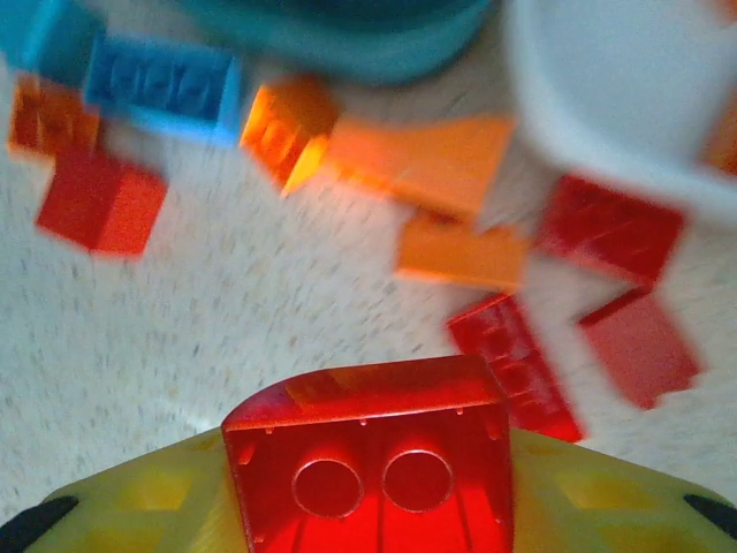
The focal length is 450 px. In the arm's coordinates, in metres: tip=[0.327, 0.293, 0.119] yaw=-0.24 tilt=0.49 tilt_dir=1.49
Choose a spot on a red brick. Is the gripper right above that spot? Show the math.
Red brick: pixel (369, 415)
Where the gripper would land: (376, 448)
Gap right in the image ≈ 0.001 m
Gap up in the image ≈ 0.014 m
Image right, in the arm's axes = (cos(yaw), sin(yaw)) = (cos(-0.24), sin(-0.24)) = (0.971, -0.238)
Image up, in the arm's axes = (-sin(yaw), cos(yaw)) = (0.238, 0.971)
Move = gap right * image right + gap up * image up = 0.001 * (0.971, -0.238) + 0.014 * (0.238, 0.971) = (0.004, 0.013) m
New position = tip + move = (0.327, 0.293) + (0.004, 0.013) = (0.331, 0.306) m
Length of the move = sqrt(0.004^2 + 0.013^2) = 0.014 m
Lined up (within 0.02 m)? 0.014 < 0.02, so yes
